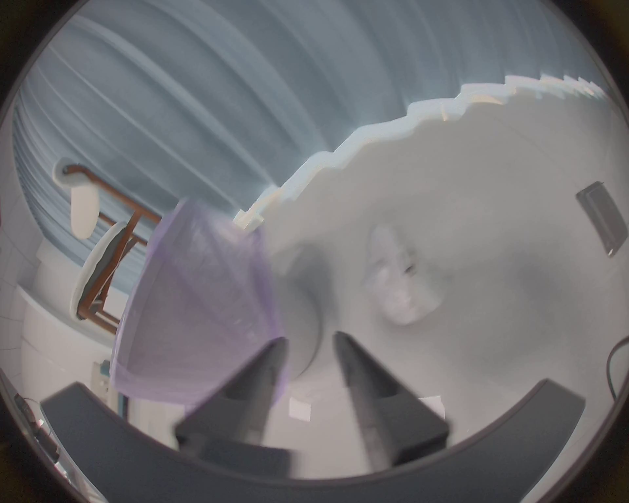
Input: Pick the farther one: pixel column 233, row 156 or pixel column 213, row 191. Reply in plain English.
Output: Depth comparison of pixel column 233, row 156 and pixel column 213, row 191: the farther is pixel column 213, row 191.
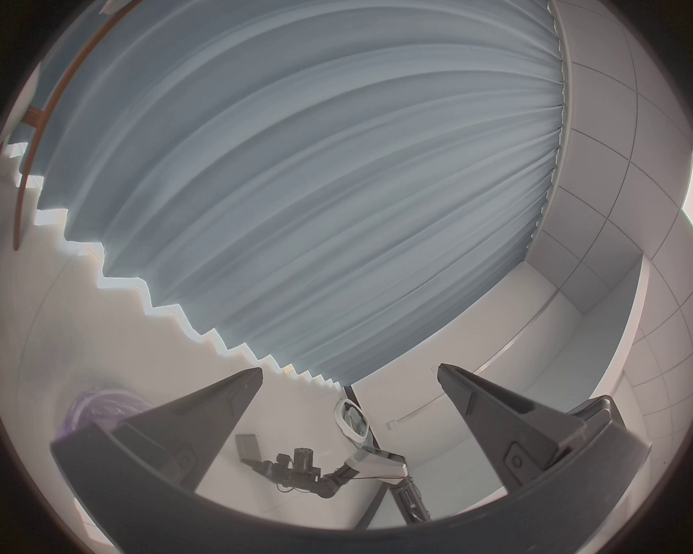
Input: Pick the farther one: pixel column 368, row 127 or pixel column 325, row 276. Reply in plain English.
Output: Depth comparison of pixel column 368, row 127 and pixel column 325, row 276: the farther is pixel column 325, row 276.
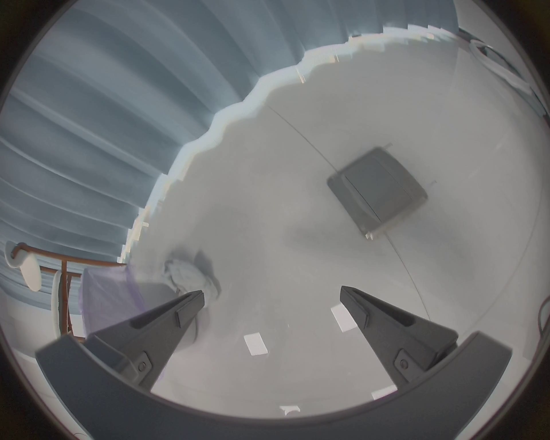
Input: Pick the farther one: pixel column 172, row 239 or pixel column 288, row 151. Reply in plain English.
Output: Depth comparison of pixel column 172, row 239 and pixel column 288, row 151: the farther is pixel column 172, row 239.
